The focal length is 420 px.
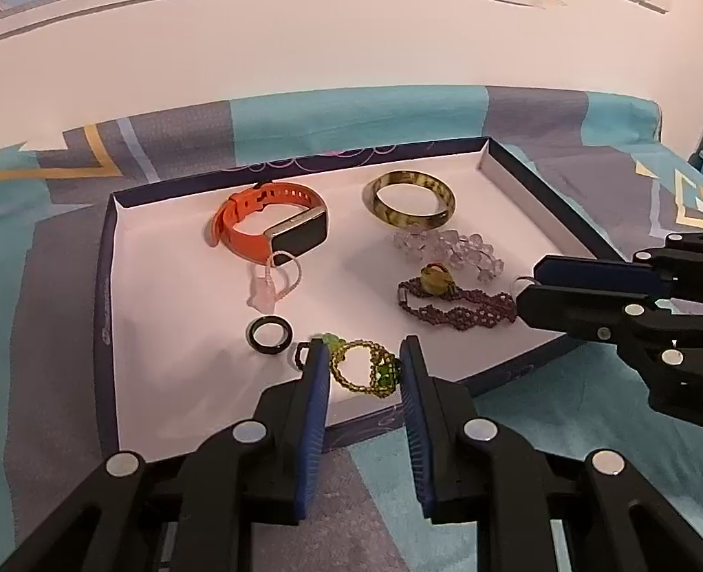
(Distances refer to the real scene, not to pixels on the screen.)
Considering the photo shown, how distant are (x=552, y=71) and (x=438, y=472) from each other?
487mm

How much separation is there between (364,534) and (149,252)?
0.664 ft

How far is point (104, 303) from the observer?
0.618 feet

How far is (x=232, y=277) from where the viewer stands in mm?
239

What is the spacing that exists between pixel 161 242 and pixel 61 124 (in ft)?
0.50

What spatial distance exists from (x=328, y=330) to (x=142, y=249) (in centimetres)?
13.3

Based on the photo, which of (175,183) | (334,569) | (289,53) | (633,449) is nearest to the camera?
(334,569)

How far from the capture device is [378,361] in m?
0.13

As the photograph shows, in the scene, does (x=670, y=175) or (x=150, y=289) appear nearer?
(x=150, y=289)

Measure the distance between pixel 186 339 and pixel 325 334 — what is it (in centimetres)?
7.3

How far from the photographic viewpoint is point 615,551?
4.7 cm

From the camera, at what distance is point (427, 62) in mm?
355

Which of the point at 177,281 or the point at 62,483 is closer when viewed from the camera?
the point at 62,483

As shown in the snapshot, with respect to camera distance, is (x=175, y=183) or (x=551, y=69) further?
(x=551, y=69)

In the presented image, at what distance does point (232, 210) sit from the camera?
0.26m

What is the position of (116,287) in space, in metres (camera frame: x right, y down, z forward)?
(-0.134, 0.004, 0.216)

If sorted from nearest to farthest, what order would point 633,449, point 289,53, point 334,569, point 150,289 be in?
point 334,569, point 633,449, point 150,289, point 289,53

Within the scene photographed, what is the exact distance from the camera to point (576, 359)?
216 millimetres

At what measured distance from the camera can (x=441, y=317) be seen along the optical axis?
230 mm

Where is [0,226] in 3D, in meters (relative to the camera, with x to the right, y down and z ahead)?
(-0.295, -0.040, 0.261)

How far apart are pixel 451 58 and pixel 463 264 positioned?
231 mm

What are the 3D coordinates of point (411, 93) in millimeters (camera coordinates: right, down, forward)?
(56, -178, 362)

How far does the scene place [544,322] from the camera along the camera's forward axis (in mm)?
154
